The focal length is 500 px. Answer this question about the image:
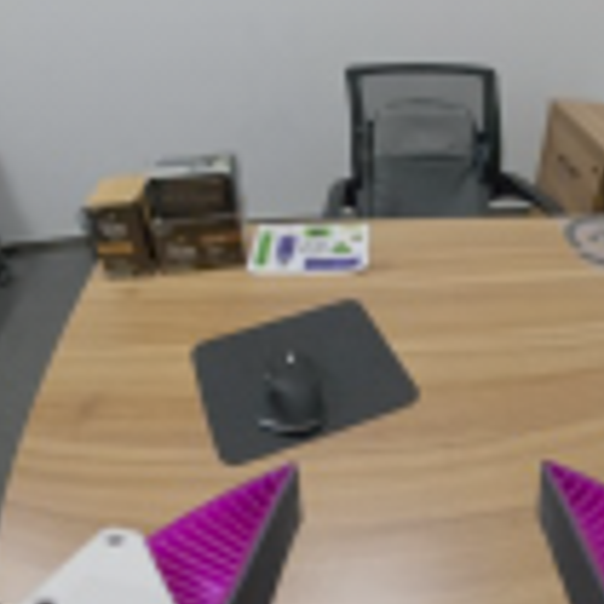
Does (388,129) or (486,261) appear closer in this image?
(486,261)

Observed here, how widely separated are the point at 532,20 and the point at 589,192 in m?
0.841

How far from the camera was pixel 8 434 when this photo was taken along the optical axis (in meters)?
1.526

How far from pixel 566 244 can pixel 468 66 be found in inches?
27.80

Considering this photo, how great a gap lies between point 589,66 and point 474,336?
166.1 cm

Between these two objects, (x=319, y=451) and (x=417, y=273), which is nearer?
(x=319, y=451)

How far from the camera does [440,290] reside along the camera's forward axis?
74.6 centimetres

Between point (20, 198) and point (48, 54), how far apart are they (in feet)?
2.382

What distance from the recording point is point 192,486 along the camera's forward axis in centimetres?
53.6

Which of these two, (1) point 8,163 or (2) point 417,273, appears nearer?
(2) point 417,273

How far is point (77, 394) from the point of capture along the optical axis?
0.648 meters

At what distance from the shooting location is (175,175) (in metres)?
0.736

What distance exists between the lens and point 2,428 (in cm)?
154.4

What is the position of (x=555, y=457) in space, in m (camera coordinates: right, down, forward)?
(0.282, 0.184, 0.507)

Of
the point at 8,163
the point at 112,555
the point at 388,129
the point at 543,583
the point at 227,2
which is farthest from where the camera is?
the point at 8,163

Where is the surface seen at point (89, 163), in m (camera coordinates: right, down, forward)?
(-0.974, -0.584, 2.033)

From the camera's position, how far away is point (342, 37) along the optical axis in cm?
167.8

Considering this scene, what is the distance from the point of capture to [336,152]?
1.986m

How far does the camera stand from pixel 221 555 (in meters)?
0.111

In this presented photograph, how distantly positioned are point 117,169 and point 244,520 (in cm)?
217.8

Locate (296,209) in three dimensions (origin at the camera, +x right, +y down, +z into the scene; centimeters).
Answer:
(-3.3, -39.6, 216.8)

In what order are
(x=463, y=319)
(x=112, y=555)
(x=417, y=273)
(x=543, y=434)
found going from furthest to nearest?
(x=417, y=273) → (x=463, y=319) → (x=543, y=434) → (x=112, y=555)

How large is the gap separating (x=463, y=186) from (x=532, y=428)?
0.812 meters
